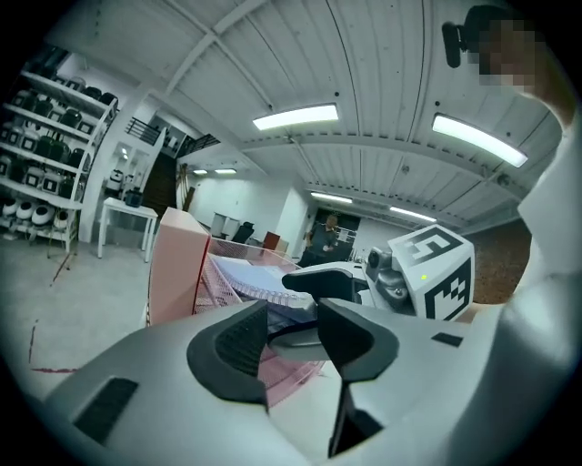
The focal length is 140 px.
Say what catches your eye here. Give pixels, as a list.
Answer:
- notebook [247, 273]

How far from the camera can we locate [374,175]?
261.5cm

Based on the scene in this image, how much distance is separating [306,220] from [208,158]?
424.4cm

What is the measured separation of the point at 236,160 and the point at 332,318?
489.9cm

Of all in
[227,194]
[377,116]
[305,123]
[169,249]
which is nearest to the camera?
[169,249]

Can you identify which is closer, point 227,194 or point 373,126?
point 373,126

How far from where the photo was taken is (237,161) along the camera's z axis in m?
4.018

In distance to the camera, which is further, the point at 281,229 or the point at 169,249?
the point at 281,229

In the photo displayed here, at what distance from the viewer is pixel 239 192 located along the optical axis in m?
4.385

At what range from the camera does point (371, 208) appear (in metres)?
4.109

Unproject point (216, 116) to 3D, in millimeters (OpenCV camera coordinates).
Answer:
(-1541, -2401, 2105)

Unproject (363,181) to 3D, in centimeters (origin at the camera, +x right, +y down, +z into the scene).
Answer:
(175.4, -126.5, 305.2)

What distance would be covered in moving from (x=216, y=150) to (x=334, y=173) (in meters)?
3.566

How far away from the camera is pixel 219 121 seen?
2.280 metres

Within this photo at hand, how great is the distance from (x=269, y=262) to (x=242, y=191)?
14.603 feet

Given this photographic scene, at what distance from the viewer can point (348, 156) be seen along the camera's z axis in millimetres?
2377

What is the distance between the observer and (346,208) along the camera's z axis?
15.965 ft

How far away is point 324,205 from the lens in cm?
517.9
